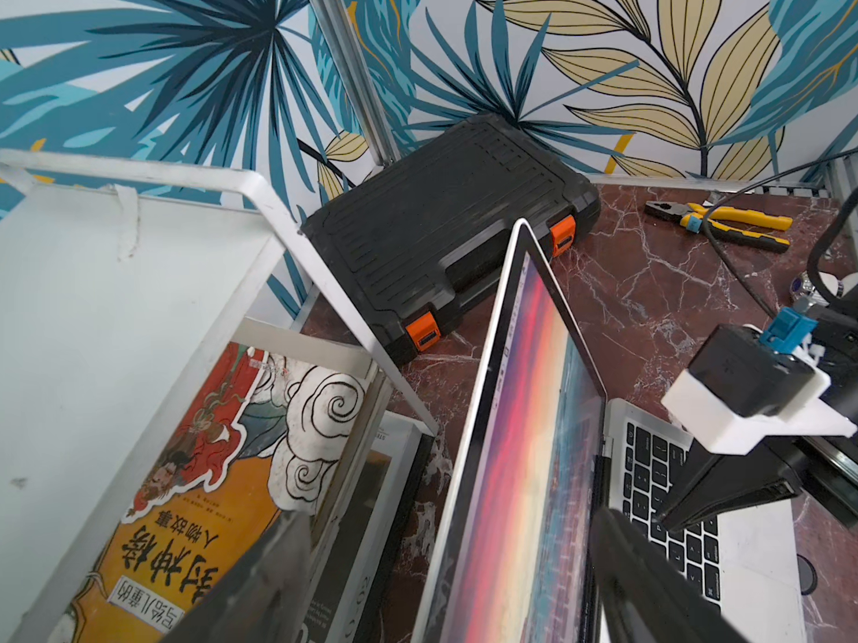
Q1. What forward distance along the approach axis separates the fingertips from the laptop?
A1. 0.104 meters more.

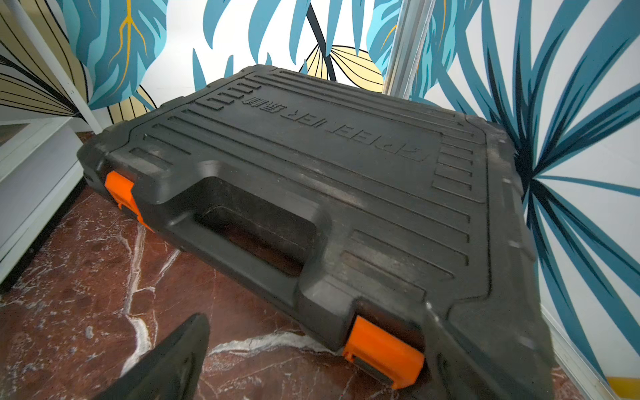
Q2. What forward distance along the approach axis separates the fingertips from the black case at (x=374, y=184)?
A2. 0.100 meters more.

